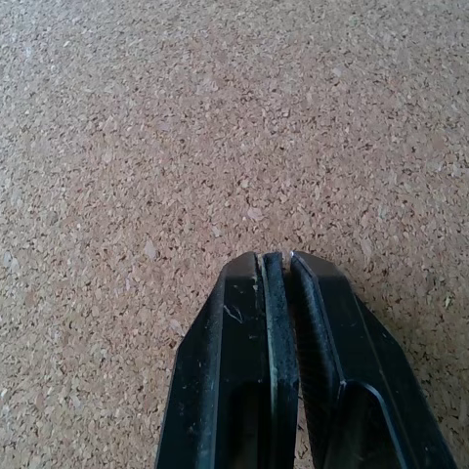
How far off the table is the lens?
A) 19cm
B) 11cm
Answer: B) 11cm
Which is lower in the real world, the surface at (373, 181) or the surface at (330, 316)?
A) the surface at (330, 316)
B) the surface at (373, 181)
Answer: B) the surface at (373, 181)
